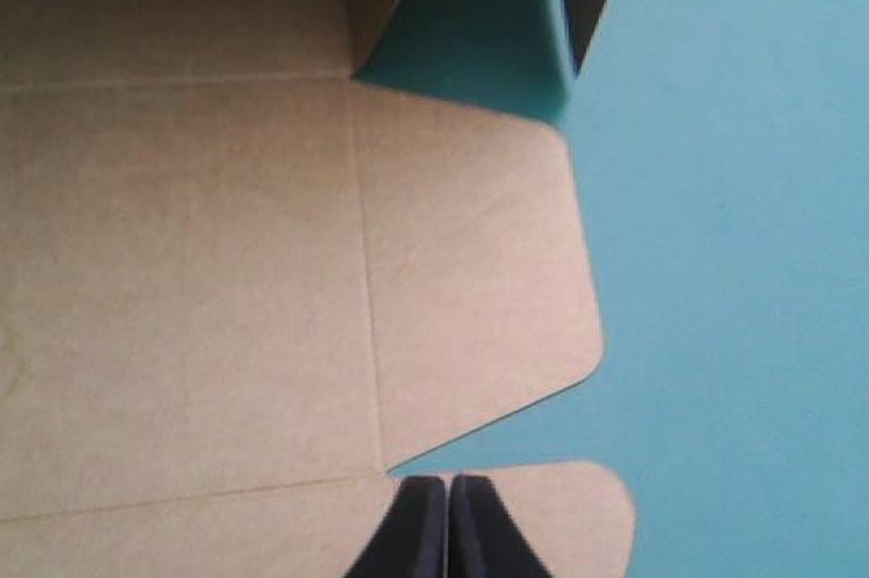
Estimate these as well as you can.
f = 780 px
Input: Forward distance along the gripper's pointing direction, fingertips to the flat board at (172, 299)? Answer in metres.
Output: 0.188
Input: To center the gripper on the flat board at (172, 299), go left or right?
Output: left
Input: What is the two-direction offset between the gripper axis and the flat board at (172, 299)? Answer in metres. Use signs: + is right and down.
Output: -0.106, 0.026
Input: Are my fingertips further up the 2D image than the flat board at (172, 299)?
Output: no
